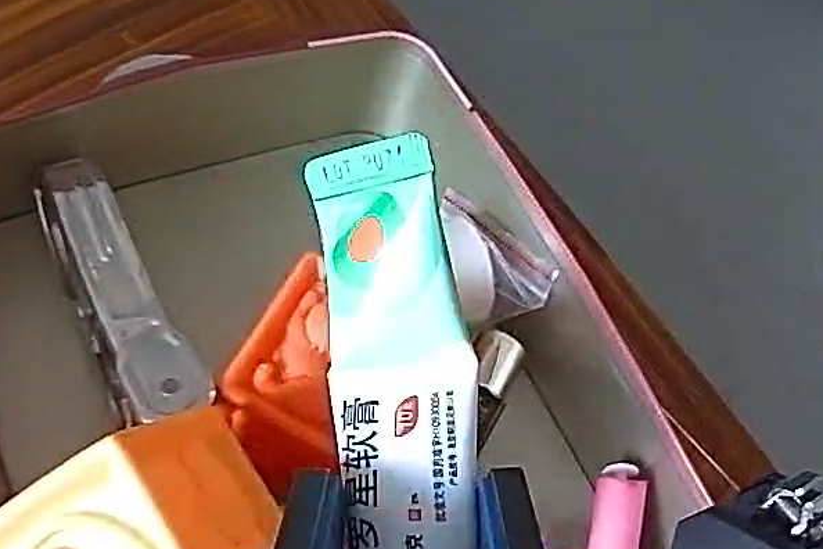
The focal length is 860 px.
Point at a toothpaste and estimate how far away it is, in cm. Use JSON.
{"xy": [399, 358], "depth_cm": 11.1}
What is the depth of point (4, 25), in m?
0.323
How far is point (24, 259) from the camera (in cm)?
26.7
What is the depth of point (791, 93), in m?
1.704
